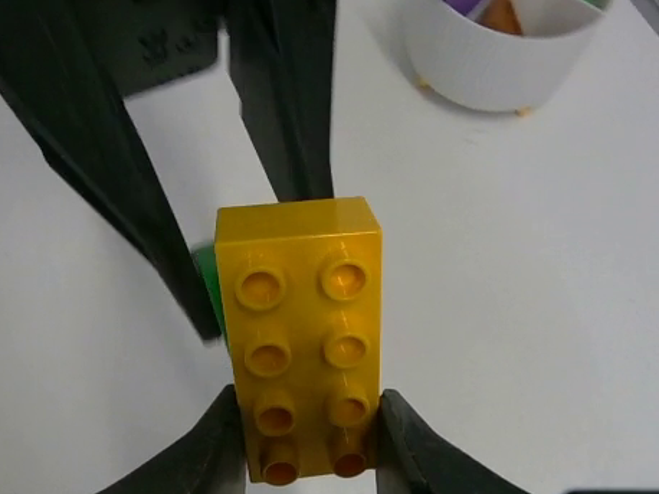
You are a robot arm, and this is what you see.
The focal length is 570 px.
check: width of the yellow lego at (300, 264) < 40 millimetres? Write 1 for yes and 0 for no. 1
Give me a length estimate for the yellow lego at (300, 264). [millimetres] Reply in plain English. The actual length of the yellow lego at (300, 264) is close to 62 millimetres.
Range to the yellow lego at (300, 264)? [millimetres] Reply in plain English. The camera depth at the yellow lego at (300, 264) is 106 millimetres.
